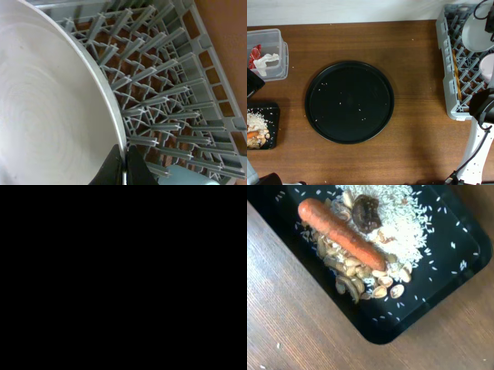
The estimated distance from the spot at [376, 191] to the flat black tray at [459, 253] is 12.8 cm.
The camera's distance to the orange carrot at [341, 233] comes out to 36.6 cm.
The distance from the camera to the flat black tray at [459, 253] is 35.8 cm.
The direct distance between the orange carrot at [341, 233] and the spot at [393, 221] works out to 6.3 cm.
The distance between the lens and the spot at [393, 221] is 37.0 cm.
The distance from the spot at [391, 250] to the spot at [439, 269] is 6.5 cm.
